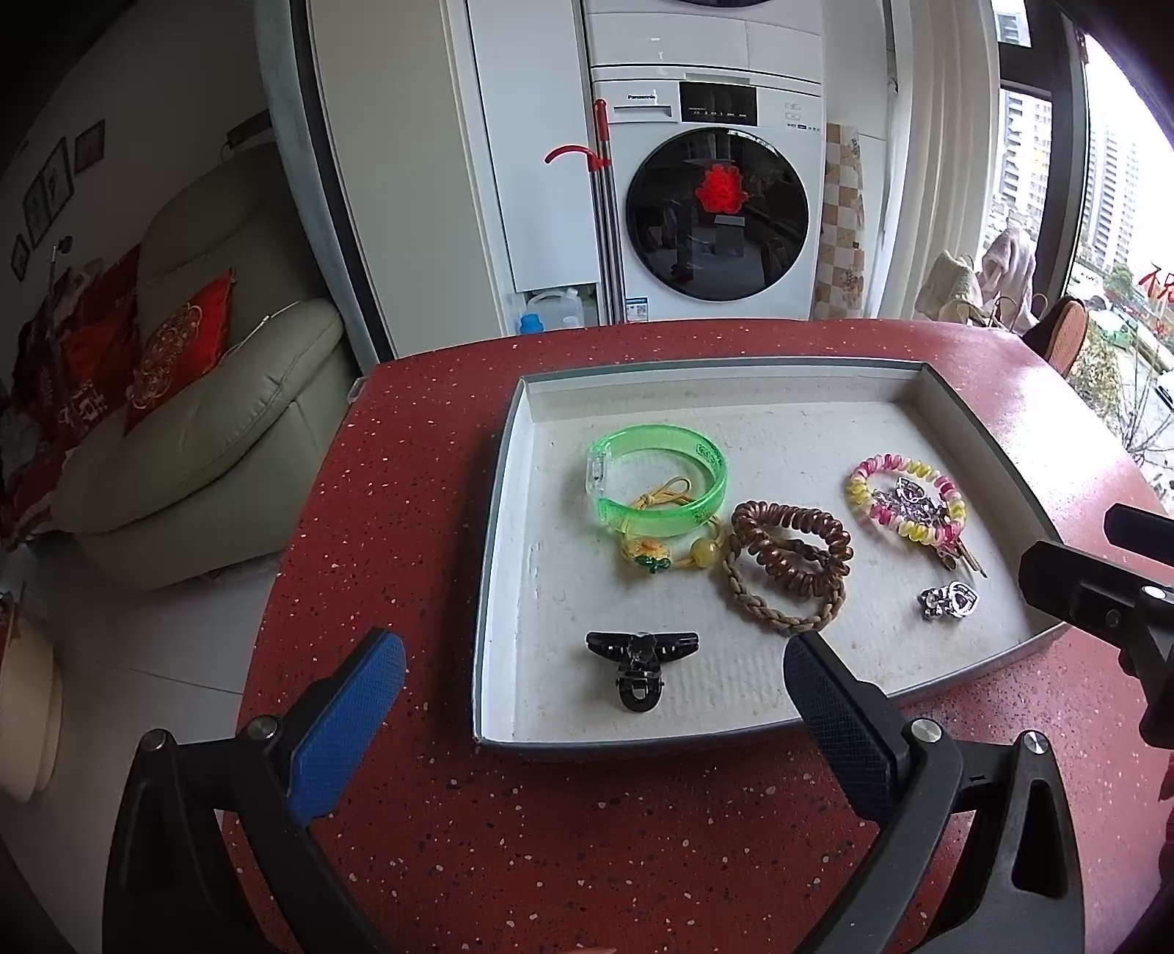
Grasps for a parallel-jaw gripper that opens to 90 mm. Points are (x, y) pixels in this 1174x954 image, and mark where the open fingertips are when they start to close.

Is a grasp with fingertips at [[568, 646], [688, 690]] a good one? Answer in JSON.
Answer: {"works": true}

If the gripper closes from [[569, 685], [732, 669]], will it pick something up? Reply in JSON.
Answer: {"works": true}

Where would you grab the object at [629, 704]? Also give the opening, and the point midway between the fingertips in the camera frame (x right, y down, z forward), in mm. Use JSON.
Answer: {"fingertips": [[547, 685], [736, 622]], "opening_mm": 83, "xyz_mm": [21, 62, 175]}

